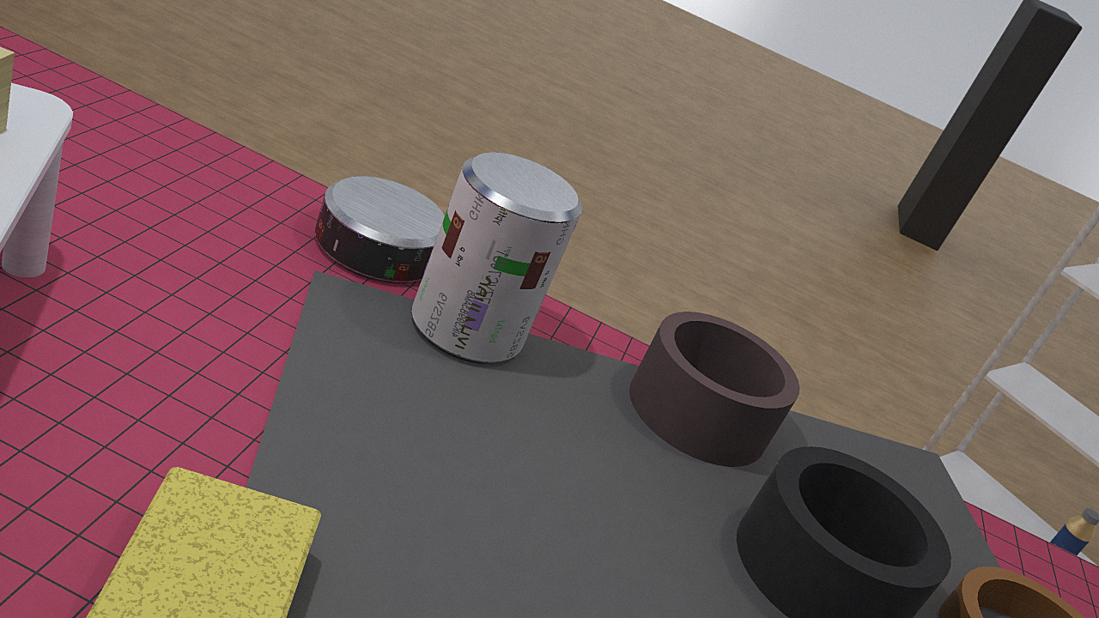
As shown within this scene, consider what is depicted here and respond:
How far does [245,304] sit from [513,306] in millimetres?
154

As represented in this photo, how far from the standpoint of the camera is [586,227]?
7.882 feet

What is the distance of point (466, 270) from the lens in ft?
1.924

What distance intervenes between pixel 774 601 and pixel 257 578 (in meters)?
0.274

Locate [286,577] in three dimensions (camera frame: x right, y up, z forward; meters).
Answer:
(-0.104, -0.106, 0.403)

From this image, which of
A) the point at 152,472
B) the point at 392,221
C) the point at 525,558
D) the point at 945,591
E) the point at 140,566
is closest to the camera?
the point at 140,566

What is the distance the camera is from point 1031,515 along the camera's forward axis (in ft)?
6.648

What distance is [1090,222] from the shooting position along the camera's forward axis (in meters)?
1.740

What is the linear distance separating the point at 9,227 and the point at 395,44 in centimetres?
266.0

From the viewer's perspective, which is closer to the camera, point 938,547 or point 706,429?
point 938,547

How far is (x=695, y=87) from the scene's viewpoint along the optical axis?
12.325ft

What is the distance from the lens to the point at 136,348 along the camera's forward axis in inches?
20.62

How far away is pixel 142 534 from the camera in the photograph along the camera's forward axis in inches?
15.52

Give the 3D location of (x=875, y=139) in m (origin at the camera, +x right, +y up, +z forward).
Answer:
(1.310, 0.682, 4.106)

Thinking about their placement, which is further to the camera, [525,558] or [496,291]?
[496,291]

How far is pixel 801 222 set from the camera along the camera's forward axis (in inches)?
116.97

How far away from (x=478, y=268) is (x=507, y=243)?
0.079ft

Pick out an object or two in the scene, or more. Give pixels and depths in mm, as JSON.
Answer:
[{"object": "can", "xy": [378, 228], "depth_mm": 644}]
